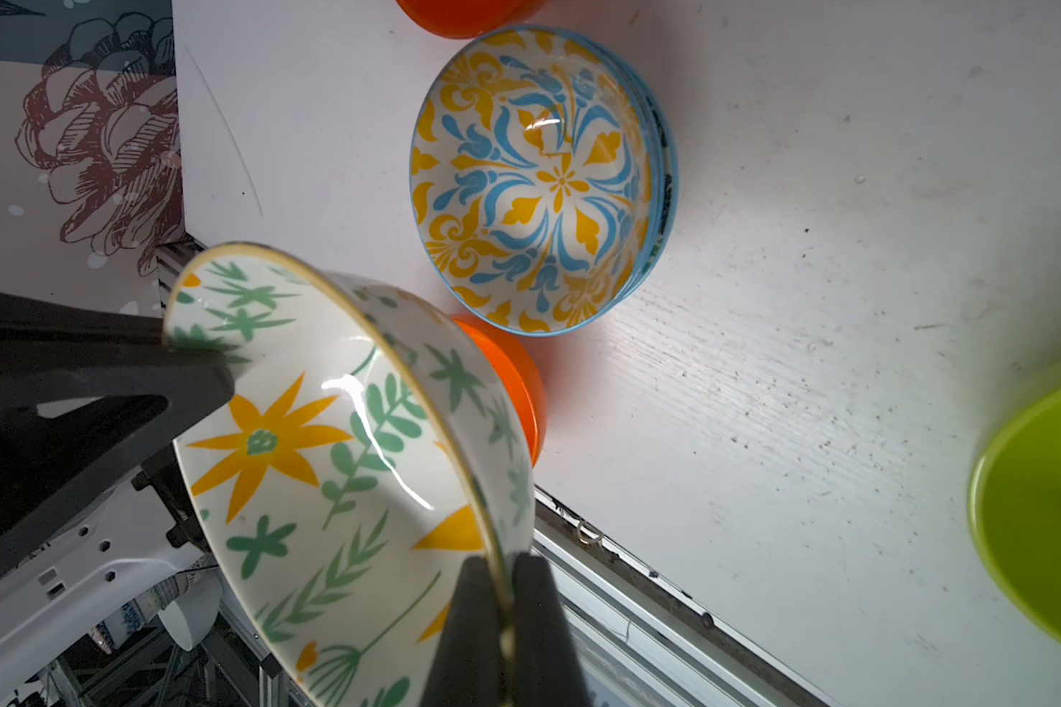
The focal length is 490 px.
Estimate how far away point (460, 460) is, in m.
0.080
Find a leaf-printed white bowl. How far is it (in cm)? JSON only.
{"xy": [359, 466], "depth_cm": 16.1}
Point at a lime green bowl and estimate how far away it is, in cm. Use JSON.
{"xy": [1036, 505], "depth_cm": 19.1}
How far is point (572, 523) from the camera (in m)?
0.346
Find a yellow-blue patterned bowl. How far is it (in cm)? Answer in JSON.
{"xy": [536, 158], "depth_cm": 24.3}
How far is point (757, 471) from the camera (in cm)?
26.3
